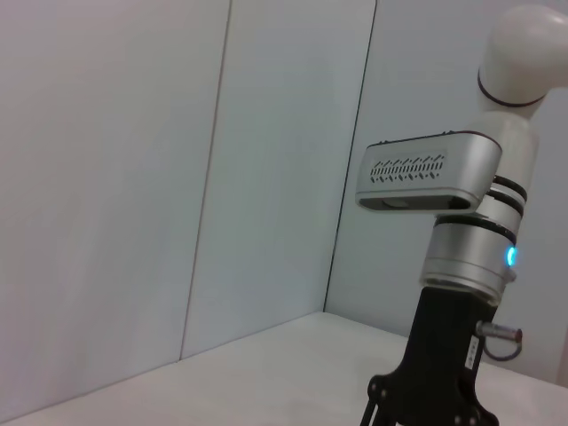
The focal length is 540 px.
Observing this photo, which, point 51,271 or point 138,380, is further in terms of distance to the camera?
point 138,380

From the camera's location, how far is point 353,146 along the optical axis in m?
0.953

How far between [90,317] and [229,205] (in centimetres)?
22.5

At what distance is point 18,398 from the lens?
1.570ft

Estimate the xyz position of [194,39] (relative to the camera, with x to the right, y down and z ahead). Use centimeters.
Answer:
(-8.8, -18.6, 57.4)

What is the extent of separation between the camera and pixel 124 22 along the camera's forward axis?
1.614 feet

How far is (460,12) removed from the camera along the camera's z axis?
0.885 meters

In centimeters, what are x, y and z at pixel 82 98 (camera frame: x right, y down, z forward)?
(-16.8, -10.0, 46.9)

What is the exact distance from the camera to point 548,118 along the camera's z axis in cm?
83.3

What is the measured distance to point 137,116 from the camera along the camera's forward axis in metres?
0.524

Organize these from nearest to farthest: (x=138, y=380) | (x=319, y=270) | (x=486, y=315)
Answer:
1. (x=486, y=315)
2. (x=138, y=380)
3. (x=319, y=270)

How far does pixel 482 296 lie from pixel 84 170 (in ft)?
1.139

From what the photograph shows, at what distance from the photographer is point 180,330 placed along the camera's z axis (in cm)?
65.0

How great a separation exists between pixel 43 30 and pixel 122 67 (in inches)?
3.25

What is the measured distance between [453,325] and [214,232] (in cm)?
34.9

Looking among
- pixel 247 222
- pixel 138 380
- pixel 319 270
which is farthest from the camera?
pixel 319 270

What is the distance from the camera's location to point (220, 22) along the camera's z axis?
60.7cm

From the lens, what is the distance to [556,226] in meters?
0.826

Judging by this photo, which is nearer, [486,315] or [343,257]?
[486,315]

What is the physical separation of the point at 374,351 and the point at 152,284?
37.7cm

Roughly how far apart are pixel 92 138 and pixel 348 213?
557mm

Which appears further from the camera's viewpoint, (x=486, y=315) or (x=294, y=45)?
(x=294, y=45)

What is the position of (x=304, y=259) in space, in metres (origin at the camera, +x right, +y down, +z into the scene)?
(0.044, 0.073, 0.885)
